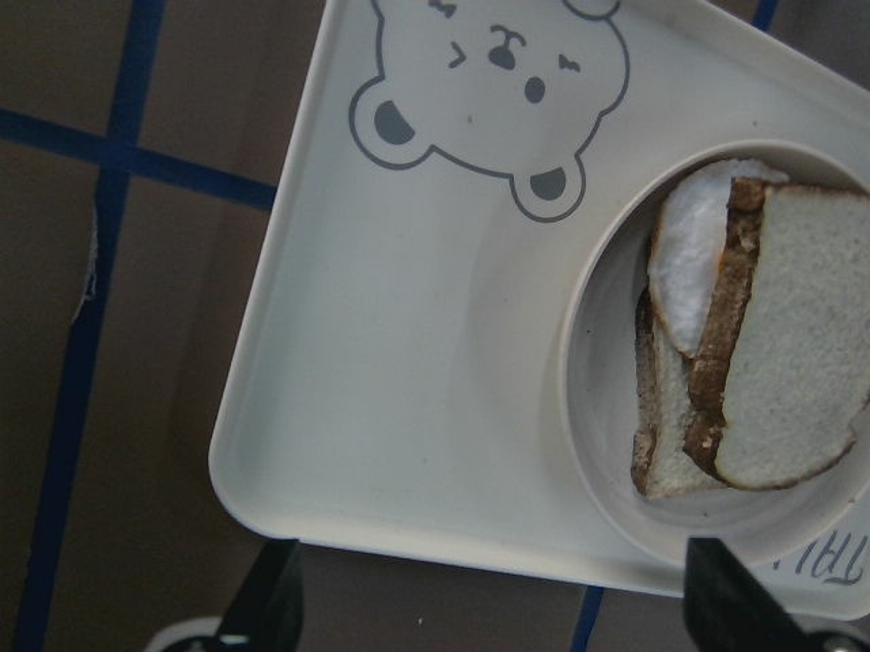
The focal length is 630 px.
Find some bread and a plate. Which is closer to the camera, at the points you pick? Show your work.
Bread: at (780, 366), depth ≈ 26.5 cm
Plate: at (763, 526), depth ≈ 33.2 cm
Comparison: 26.5 < 33.2
Answer: bread
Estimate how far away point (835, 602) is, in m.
0.355
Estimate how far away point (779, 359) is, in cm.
26.4
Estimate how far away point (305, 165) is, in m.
0.236
